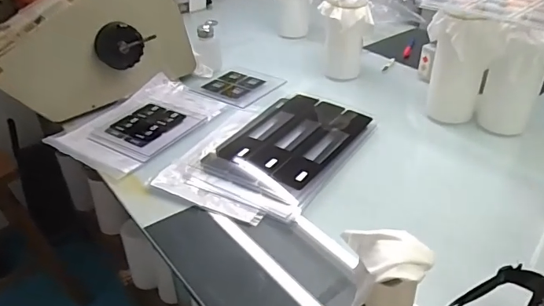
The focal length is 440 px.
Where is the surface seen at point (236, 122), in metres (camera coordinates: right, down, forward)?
(-0.078, -0.068, 0.978)

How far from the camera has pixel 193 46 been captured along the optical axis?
1166 millimetres

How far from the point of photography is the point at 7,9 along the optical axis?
130.2cm

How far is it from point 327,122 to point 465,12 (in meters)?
0.505

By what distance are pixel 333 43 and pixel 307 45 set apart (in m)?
0.301

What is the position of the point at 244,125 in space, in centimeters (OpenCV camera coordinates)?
(-5.9, -5.8, 95.4)

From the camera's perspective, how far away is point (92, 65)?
38.85 inches

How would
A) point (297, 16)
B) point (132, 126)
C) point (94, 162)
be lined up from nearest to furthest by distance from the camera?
point (94, 162) < point (132, 126) < point (297, 16)

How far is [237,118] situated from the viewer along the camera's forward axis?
39.06 inches

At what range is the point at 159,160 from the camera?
34.23 inches

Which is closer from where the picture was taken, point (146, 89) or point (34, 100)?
point (34, 100)

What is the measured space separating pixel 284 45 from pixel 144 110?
550mm

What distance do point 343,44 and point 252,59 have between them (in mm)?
360

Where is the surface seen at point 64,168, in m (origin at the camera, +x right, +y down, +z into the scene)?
(-0.769, 0.057, 1.680)

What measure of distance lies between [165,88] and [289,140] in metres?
0.396

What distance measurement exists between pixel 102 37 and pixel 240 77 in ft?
1.138

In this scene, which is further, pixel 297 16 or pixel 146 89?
pixel 297 16

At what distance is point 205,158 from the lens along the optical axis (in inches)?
33.21

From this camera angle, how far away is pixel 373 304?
0.545 metres

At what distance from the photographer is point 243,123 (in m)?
0.971

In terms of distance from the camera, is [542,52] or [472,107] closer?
[542,52]

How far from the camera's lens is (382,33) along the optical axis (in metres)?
1.397

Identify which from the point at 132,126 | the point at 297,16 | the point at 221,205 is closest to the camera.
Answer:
the point at 221,205
